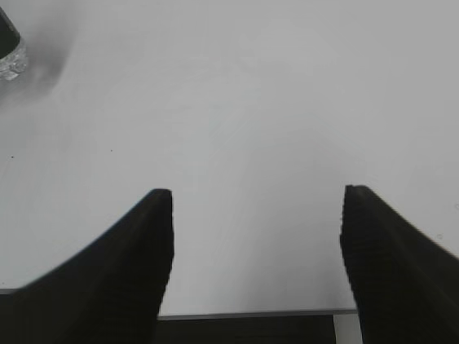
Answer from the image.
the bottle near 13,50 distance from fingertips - 0.383 meters.
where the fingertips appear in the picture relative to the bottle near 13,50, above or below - Below.
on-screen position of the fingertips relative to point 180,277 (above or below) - Above.
